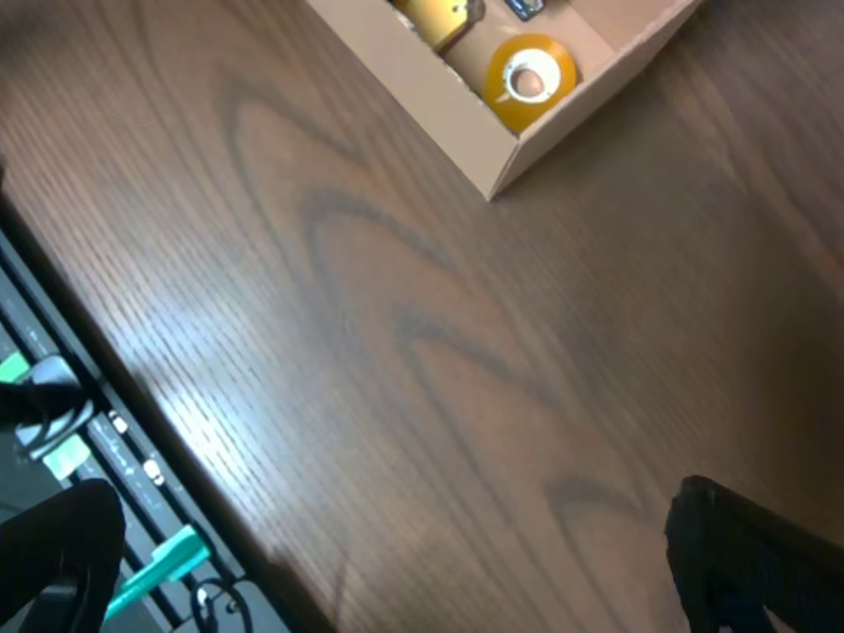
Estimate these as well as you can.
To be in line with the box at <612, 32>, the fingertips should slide 5.7 in right.
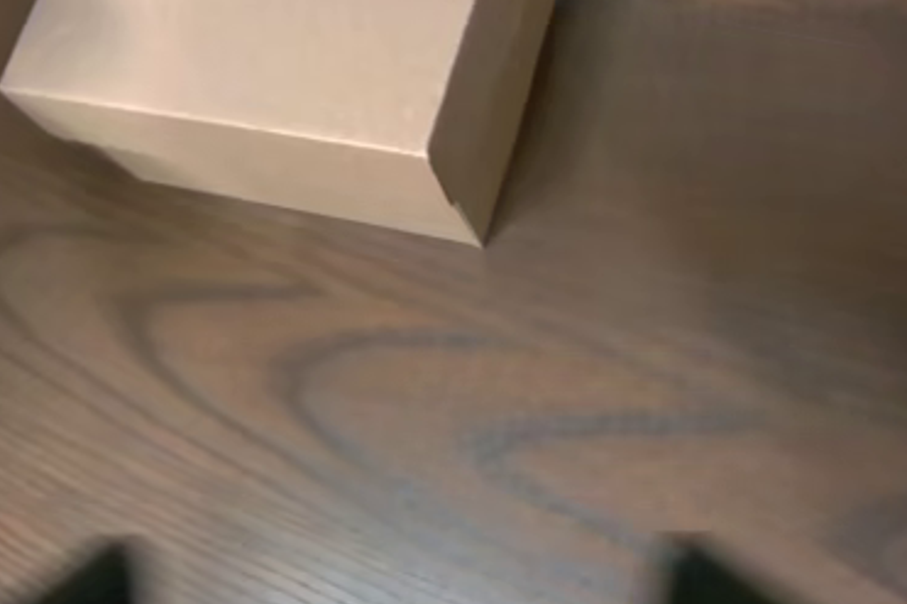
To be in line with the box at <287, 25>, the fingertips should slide 1.6 in left.
